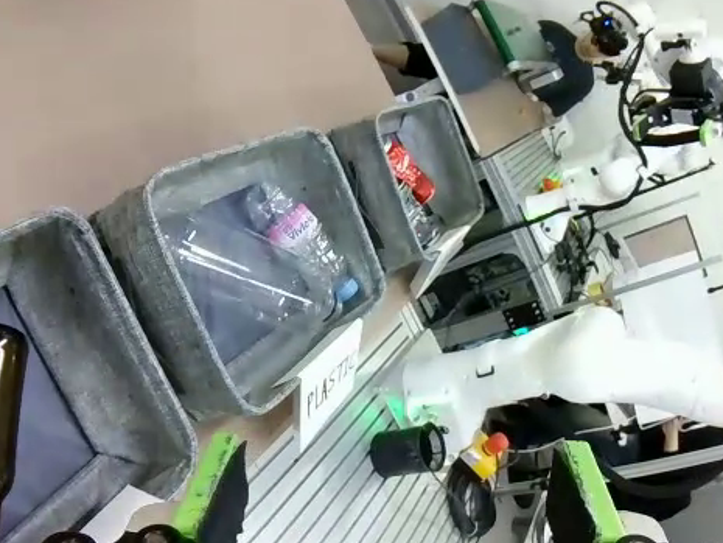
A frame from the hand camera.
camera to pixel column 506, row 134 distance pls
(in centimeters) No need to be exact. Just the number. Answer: 220
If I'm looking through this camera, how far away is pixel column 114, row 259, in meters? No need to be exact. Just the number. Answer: 0.45
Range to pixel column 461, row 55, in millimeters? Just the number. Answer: 1885
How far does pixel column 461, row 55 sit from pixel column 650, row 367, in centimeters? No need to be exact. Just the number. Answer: 145
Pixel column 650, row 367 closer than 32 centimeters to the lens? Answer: No
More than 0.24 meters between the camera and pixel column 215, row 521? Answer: No
